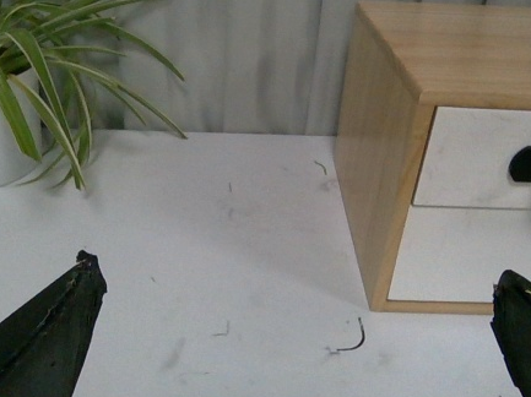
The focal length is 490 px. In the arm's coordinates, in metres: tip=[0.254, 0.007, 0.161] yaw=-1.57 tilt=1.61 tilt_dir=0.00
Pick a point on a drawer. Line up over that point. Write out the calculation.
Drawer: pixel (473, 143)
Going straight down, the gripper lands: below the picture
Gap right in the picture ≈ 0.152 m
Gap up in the picture ≈ 0.221 m
Picture right, in the arm's axes = (cos(yaw), sin(yaw)) = (cos(-1.57), sin(-1.57)) = (0.001, -1.000)
Picture up, in the arm's axes = (-sin(yaw), cos(yaw)) = (1.000, 0.001)
Move = gap right × picture right + gap up × picture up = 0.152 × (0.001, -1.000) + 0.221 × (1.000, 0.001) = (0.221, -0.152) m
Goal = tip + move = (0.254, 0.007) + (0.221, -0.152) = (0.475, -0.145) m
Length of the move = √(0.221² + (-0.152)²) = 0.268 m
Lined up already (within 0.02 m)? 0.268 ≥ 0.02, so no
